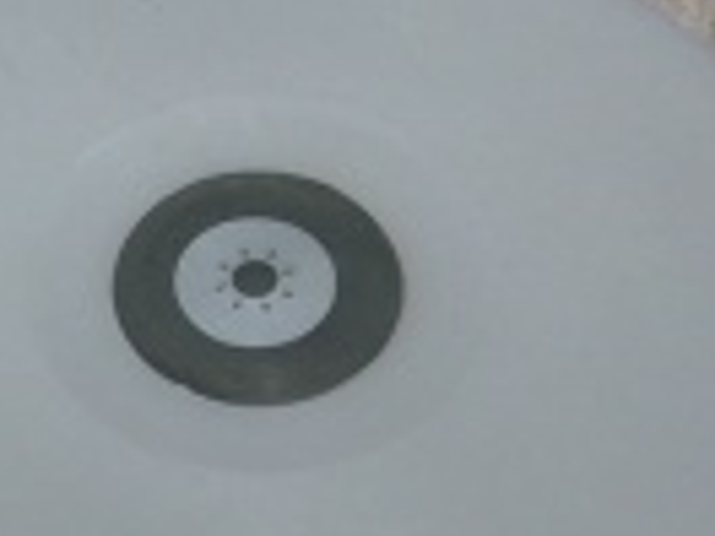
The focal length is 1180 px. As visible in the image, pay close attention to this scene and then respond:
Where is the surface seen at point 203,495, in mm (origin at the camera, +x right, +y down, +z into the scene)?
(-8, 12, 59)

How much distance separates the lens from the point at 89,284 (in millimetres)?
67

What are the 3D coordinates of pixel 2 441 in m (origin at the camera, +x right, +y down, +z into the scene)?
(-0.019, 0.009, 0.060)

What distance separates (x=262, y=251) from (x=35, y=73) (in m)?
0.021

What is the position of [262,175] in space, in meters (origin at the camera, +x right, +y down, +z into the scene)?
(-0.006, -0.005, 0.072)

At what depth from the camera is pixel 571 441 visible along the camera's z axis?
0.064m

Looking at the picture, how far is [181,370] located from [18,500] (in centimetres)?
1.1

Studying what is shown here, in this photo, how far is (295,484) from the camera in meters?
0.060

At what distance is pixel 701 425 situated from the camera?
0.215 feet

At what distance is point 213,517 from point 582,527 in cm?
1.8

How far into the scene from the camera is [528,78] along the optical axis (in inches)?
3.10

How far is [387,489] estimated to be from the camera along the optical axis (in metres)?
0.061

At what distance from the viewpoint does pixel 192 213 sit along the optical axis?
7.0cm

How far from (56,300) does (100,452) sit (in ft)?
0.034

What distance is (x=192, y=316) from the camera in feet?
0.216

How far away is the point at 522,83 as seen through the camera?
0.078m
